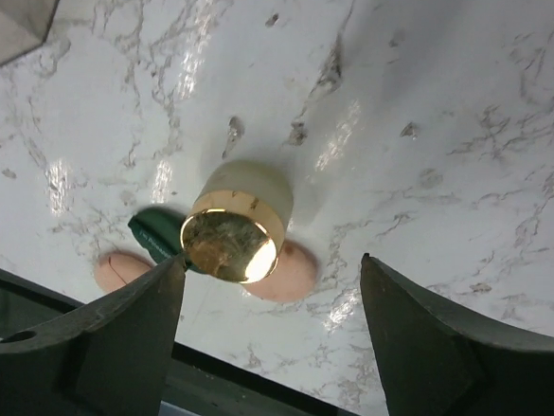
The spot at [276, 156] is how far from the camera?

21.2 cm

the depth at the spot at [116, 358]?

8.6 cm

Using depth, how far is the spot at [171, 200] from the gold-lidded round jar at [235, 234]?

7.9 cm

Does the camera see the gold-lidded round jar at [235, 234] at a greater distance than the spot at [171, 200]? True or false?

false

